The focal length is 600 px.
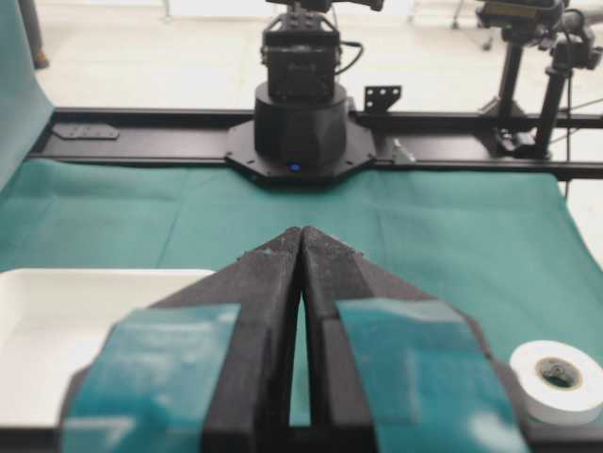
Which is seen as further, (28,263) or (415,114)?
(415,114)

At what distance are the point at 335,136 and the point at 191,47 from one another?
3266mm

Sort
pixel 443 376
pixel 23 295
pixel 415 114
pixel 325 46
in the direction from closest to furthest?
pixel 443 376 → pixel 23 295 → pixel 325 46 → pixel 415 114

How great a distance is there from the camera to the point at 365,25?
13.670 feet

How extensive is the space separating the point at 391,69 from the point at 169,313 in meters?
3.40

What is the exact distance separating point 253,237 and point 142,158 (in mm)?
243

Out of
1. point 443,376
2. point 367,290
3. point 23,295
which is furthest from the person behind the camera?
point 23,295

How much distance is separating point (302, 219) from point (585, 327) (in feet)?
1.07

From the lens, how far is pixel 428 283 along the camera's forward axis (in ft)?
2.05

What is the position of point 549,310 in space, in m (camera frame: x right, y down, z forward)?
(0.246, 0.087, 0.593)

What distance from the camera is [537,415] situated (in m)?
0.47

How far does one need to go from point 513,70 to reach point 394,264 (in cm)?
43.8

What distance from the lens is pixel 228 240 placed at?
27.00 inches

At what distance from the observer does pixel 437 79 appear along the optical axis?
3185 mm

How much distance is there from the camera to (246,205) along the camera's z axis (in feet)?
2.45

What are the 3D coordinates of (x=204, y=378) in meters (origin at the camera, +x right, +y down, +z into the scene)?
(-0.013, 0.022, 0.084)

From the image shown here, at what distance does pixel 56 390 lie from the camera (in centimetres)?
49.1

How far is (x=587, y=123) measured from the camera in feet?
3.07

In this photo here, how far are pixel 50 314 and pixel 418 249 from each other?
391mm

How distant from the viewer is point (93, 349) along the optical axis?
1.746ft

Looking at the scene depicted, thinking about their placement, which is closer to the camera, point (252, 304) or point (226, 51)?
point (252, 304)

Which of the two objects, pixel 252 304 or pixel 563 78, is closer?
pixel 252 304

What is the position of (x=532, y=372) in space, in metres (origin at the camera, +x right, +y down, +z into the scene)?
(0.190, 0.123, 0.492)
